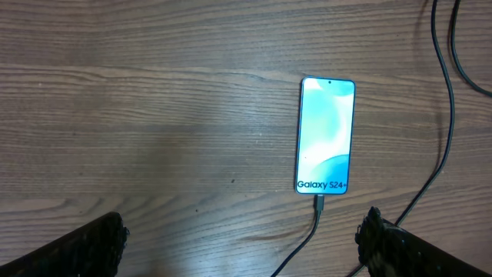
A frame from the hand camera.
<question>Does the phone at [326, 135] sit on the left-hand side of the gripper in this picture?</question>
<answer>no</answer>
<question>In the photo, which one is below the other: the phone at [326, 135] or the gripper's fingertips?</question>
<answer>The gripper's fingertips appear below the phone at [326, 135] in the photo.</answer>
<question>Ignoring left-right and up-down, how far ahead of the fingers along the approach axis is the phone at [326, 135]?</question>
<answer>About 23.6 cm, forward only.</answer>
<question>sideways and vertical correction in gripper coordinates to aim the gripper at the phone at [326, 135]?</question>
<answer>The gripper should go 10.8 cm to the right and 7.3 cm down.</answer>
